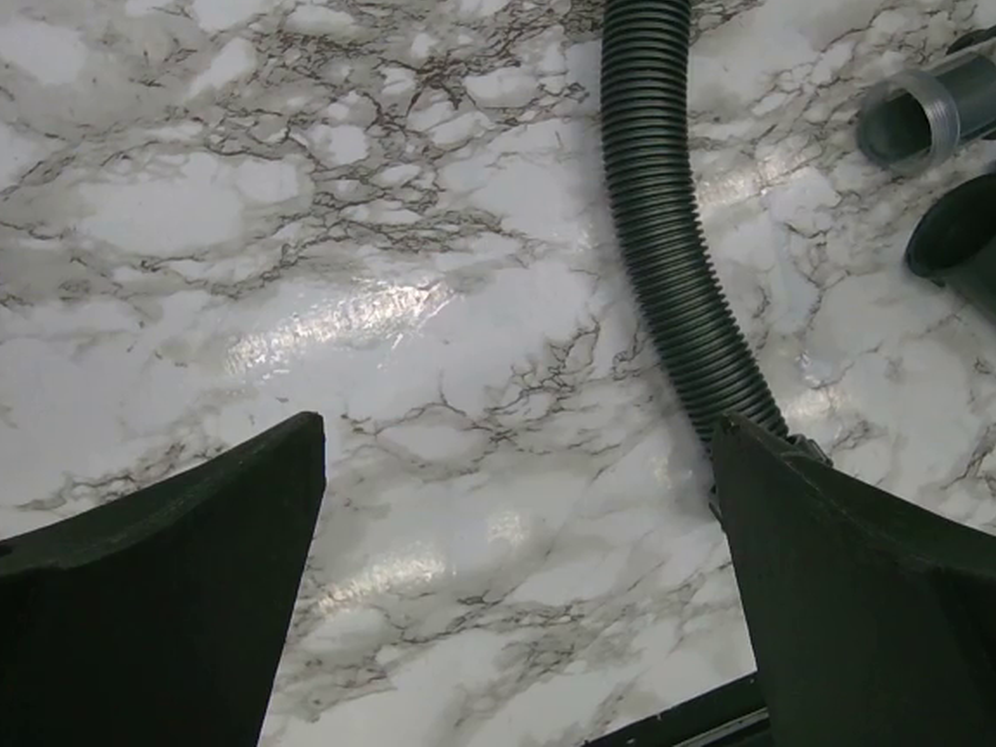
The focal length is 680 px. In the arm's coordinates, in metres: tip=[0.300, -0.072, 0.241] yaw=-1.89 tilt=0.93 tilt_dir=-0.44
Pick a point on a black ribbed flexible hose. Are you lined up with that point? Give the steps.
Black ribbed flexible hose: pixel (718, 379)
Going straight down, the gripper lands at: (471, 393)
Gap right in the picture ≈ 0.125 m
Gap up in the picture ≈ 0.008 m
Picture right, in the arm's axes = (cos(yaw), sin(yaw)) = (cos(-1.89), sin(-1.89)) = (-0.314, -0.949)
Picture up, in the arm's axes = (-sin(yaw), cos(yaw)) = (0.949, -0.314)
Move = gap right · picture right + gap up · picture up = 0.125 · (-0.314, -0.949) + 0.008 · (0.949, -0.314) = (-0.032, -0.121) m
Target = tip + move = (0.300, -0.072) + (-0.032, -0.121) = (0.268, -0.193) m
Distance to move = √((-0.032)² + (-0.121)²) = 0.125 m
Lined up (within 0.02 m)? 0.125 ≥ 0.02, so no
